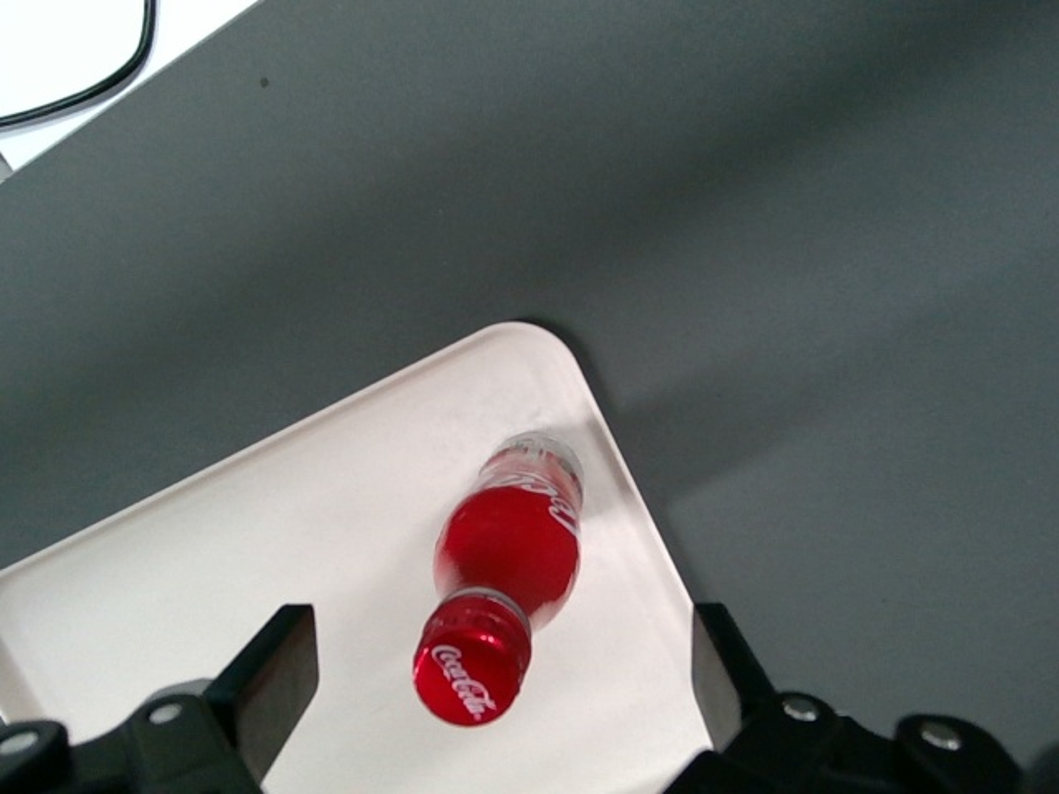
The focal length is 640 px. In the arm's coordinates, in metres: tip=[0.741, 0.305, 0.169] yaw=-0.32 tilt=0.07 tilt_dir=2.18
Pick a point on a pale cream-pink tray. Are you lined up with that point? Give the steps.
Pale cream-pink tray: pixel (249, 563)
Where the gripper would land: (499, 608)
Gap right in the image ≈ -0.157 m
Gap up in the image ≈ -0.050 m (measured parallel to the ground, though from here the point appears above the landing spot)
Image right, in the arm's axes = (cos(yaw), sin(yaw)) = (cos(-0.32), sin(-0.32)) = (0.949, -0.315)
Image up, in the arm's axes = (-sin(yaw), cos(yaw)) = (0.315, 0.949)
Move = gap right · image right + gap up · image up = -0.157 · (0.949, -0.315) + (-0.050) · (0.315, 0.949) = (-0.165, 0.002) m
Target = tip + move = (0.741, 0.305) + (-0.165, 0.002) = (0.576, 0.307) m
Distance to move = √((-0.165)² + 0.002²) = 0.165 m
Lined up (within 0.02 m)? 0.165 ≥ 0.02, so no
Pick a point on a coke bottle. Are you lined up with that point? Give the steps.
Coke bottle: pixel (510, 571)
Where the gripper would land: (499, 608)
Gap right in the image ≈ -0.001 m
Gap up in the image ≈ -0.003 m
Image right, in the arm's axes = (cos(yaw), sin(yaw)) = (cos(-0.32), sin(-0.32)) = (0.949, -0.315)
Image up, in the arm's axes = (-sin(yaw), cos(yaw)) = (0.315, 0.949)
Move = gap right · image right + gap up · image up = -0.001 · (0.949, -0.315) + (-0.003) · (0.315, 0.949) = (-0.002, -0.003) m
Target = tip + move = (0.741, 0.305) + (-0.002, -0.003) = (0.739, 0.302) m
Distance to move = √((-0.002)² + (-0.003)²) = 0.004 m
Lined up (within 0.02 m)? 0.004 < 0.02, so yes
